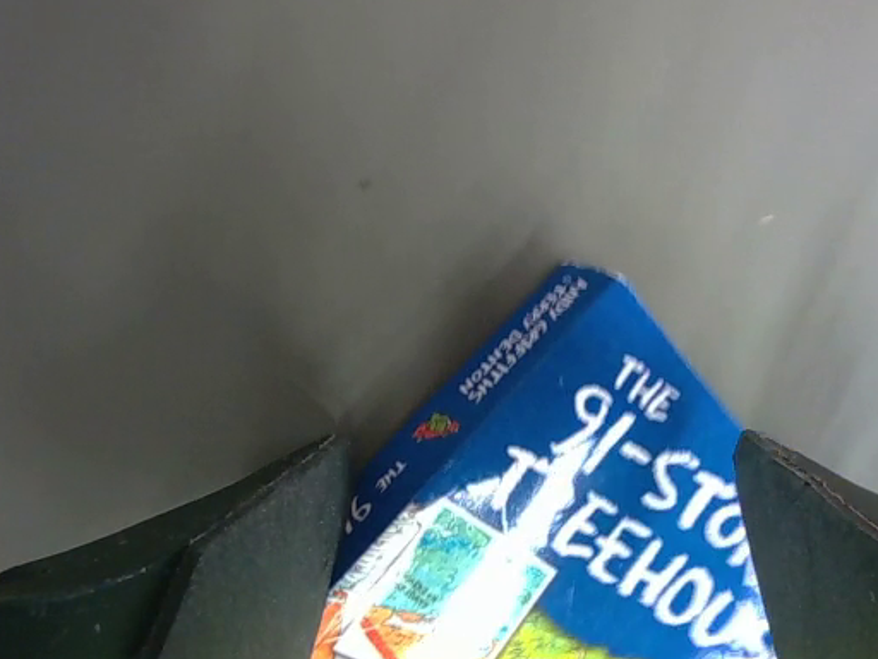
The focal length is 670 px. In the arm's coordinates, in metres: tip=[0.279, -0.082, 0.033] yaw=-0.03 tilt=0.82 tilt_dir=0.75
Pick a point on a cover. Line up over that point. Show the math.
Cover: pixel (613, 532)
Spot straight below the gripper: (539, 449)
Gap right in the picture ~ 0.011 m
Gap up in the picture ~ -0.020 m
Picture right, in the arm's axes = (cos(yaw), sin(yaw)) = (cos(-0.03), sin(-0.03)) = (1.000, -0.030)
Picture up, in the arm's axes = (-sin(yaw), cos(yaw)) = (0.030, 1.000)
Move = gap right * picture right + gap up * picture up = 0.011 * (1.000, -0.030) + (-0.020) * (0.030, 1.000) = (0.010, -0.020) m
Goal = tip + move = (0.279, -0.082) + (0.010, -0.020) = (0.289, -0.102) m
Distance to move = sqrt(0.010**2 + (-0.020)**2) = 0.022 m
Lined up before moving (within 0.02 m)? 0.022 >= 0.02, so no
